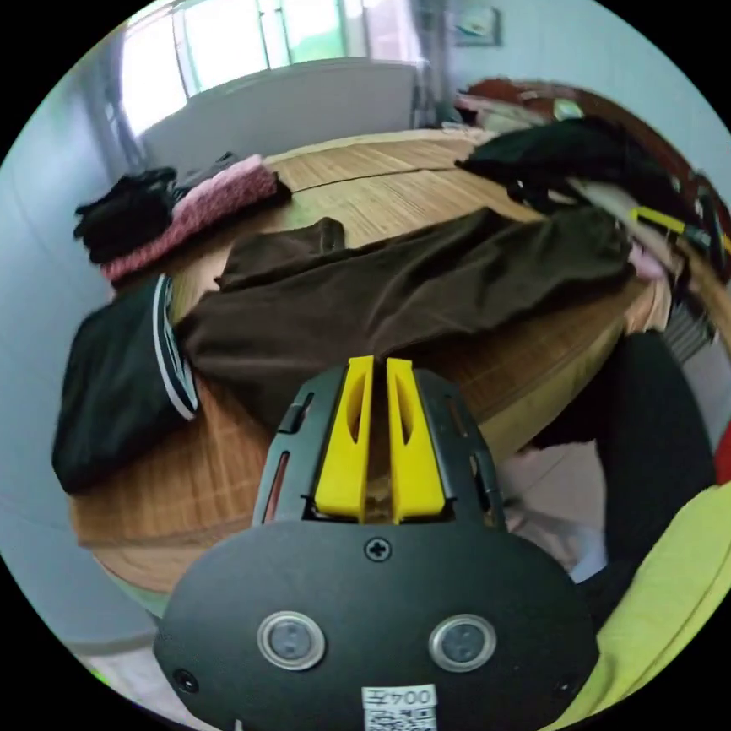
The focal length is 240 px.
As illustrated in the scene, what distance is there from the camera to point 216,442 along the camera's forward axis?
27.1 cm

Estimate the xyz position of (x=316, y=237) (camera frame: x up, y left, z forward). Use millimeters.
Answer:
(271, 105, 459)

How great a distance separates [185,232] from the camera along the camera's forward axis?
0.517m

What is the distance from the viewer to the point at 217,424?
286 mm

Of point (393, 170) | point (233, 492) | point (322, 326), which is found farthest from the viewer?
point (393, 170)

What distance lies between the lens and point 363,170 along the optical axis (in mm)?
738

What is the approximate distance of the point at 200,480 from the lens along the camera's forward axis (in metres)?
0.245

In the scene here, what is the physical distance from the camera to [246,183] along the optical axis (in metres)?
0.514

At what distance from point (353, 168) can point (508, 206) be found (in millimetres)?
608

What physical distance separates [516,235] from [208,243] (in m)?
0.799

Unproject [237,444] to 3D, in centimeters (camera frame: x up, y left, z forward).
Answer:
(-10.0, 16.4, 27.0)

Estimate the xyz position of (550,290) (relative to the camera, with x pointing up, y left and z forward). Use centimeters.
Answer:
(13.3, -32.8, 33.2)

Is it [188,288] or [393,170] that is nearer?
[188,288]

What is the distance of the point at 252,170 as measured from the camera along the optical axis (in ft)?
1.644

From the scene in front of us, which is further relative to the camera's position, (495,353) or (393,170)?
(393,170)

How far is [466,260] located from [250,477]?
48.2 centimetres

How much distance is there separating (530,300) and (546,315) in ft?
0.136

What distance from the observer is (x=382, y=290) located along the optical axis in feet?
1.192

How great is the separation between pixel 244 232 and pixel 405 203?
1.482 feet

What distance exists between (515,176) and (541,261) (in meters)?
0.611

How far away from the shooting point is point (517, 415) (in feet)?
0.898

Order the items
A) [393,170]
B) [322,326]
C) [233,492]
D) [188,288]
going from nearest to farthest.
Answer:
[233,492] → [322,326] → [188,288] → [393,170]

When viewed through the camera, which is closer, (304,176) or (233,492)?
(233,492)
